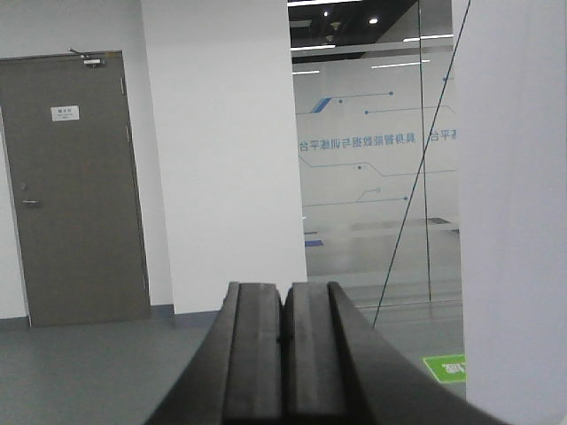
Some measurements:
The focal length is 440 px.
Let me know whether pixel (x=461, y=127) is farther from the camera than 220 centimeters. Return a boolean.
False
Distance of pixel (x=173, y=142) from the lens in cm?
334
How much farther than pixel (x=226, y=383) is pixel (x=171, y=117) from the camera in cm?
324
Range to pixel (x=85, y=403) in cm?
250
